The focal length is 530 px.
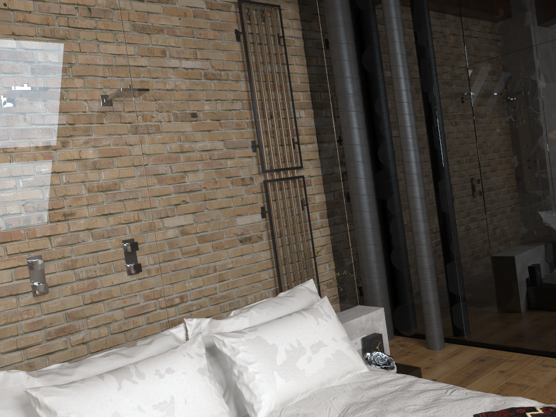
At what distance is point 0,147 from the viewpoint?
7.29ft

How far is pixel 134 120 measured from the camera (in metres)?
2.62

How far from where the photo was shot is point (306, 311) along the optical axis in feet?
8.65

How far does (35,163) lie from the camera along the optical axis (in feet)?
7.57

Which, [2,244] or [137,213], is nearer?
[2,244]

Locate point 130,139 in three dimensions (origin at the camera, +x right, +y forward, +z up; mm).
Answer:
(-721, 2604, 336)

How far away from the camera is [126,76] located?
261 centimetres

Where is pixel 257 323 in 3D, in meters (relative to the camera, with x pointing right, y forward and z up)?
(-0.10, 2.58, -0.55)

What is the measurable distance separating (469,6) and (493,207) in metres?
1.38

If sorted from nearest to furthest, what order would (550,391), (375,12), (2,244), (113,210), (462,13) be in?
(2,244)
(113,210)
(550,391)
(462,13)
(375,12)

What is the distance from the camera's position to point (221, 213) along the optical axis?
2.92 meters

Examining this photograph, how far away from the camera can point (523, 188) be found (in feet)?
11.7

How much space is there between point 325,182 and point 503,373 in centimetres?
163

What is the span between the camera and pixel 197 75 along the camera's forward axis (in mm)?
2881

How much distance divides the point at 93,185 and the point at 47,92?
45cm

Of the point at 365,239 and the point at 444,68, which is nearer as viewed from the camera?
the point at 444,68

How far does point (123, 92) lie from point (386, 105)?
7.76 ft

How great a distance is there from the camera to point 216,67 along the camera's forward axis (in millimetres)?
2967

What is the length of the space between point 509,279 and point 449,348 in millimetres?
678

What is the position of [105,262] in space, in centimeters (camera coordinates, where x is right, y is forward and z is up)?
(-80, 248, -25)

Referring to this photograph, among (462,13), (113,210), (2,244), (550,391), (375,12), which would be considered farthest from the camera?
(375,12)

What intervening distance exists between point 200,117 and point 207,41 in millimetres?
435

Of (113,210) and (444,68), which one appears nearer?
(113,210)
